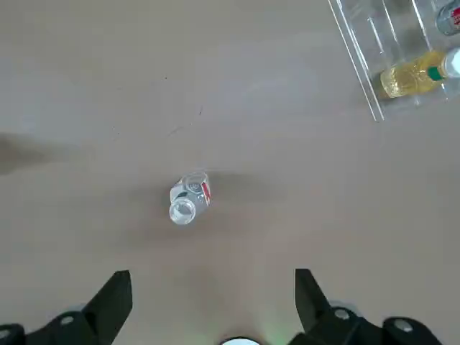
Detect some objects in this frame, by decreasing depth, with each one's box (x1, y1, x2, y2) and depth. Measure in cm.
1. clear plastic tray: [329, 0, 460, 121]; 56.4 cm
2. clear plastic bottle: [380, 48, 460, 98]; 47.5 cm
3. clear plastic bottle: [170, 172, 211, 225]; 46.7 cm

